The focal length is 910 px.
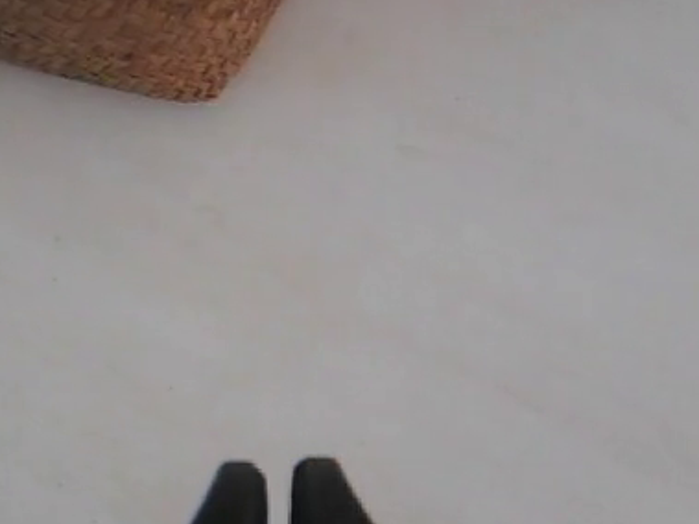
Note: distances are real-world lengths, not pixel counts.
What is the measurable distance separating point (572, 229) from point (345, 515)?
25.8cm

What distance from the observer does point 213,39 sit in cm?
31.8

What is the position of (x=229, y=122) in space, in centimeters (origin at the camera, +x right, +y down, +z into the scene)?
(-4.7, -5.4, 35.2)

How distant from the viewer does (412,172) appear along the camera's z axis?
34.7 centimetres

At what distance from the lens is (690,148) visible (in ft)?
1.165

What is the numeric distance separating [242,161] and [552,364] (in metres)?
0.136

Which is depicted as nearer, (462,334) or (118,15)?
(118,15)

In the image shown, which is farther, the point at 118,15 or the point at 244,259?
the point at 244,259

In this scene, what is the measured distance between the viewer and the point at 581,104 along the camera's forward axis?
1.183 ft

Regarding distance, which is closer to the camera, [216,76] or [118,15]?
[118,15]

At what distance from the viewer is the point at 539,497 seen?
0.305 m

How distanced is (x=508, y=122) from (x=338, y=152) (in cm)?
6.6

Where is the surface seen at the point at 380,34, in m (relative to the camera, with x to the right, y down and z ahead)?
(0.012, -0.091, 0.370)

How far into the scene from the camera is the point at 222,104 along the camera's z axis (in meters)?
0.355

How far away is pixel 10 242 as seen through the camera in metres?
0.330

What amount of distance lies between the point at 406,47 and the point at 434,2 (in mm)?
24

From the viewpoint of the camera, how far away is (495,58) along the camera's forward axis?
0.367 m

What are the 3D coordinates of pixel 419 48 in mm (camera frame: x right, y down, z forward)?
(28, -85, 368)

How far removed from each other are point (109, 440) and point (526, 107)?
20.0 cm

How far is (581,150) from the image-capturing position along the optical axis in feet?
1.159

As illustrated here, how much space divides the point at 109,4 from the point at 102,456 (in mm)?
149
